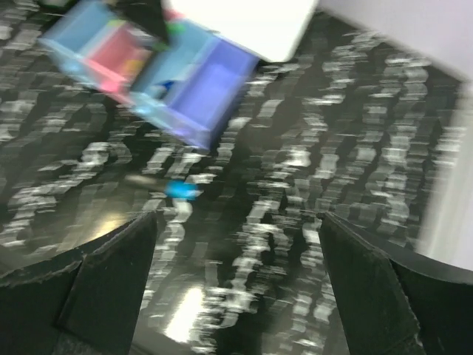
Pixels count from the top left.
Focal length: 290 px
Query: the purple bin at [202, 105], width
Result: approx. 9.2 cm
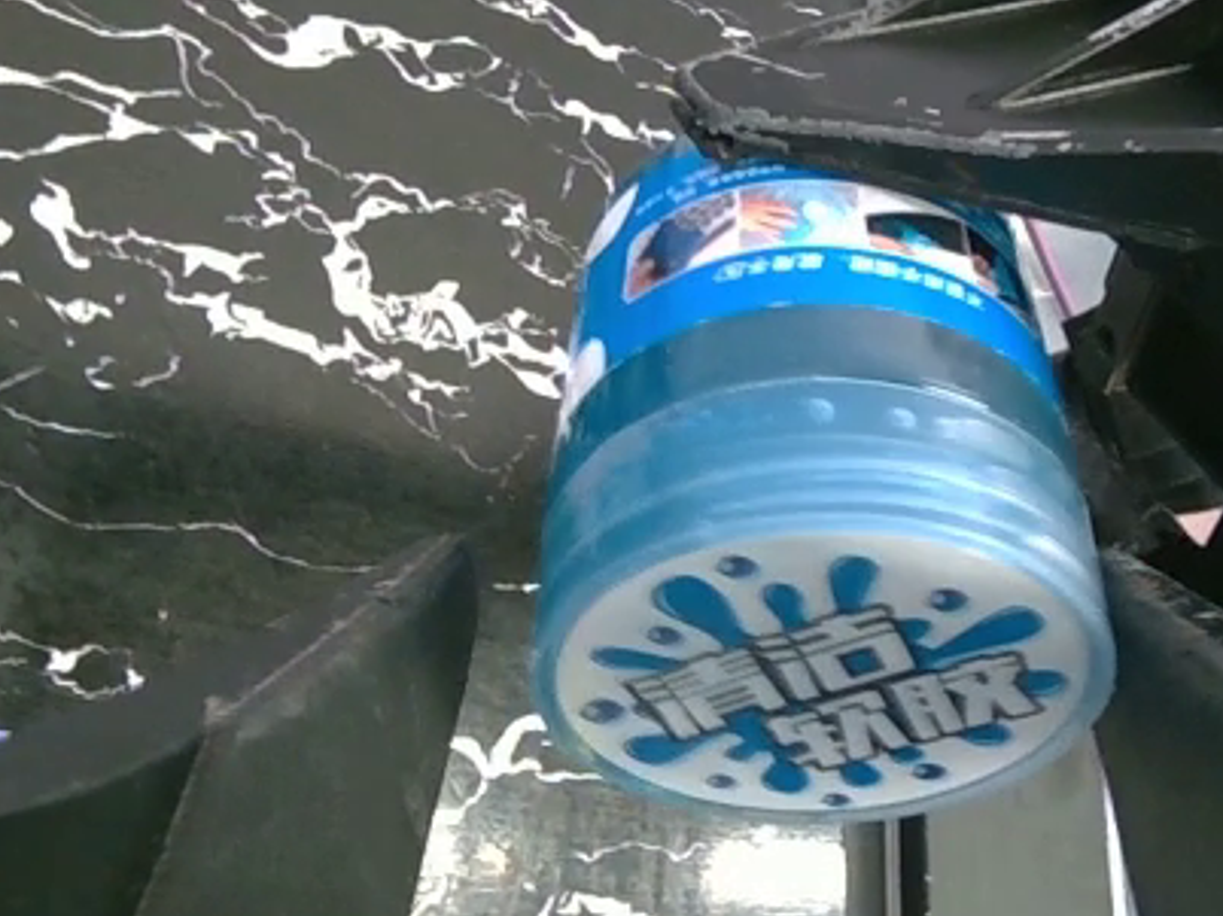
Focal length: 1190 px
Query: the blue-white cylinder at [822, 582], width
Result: approx. 5.9 cm
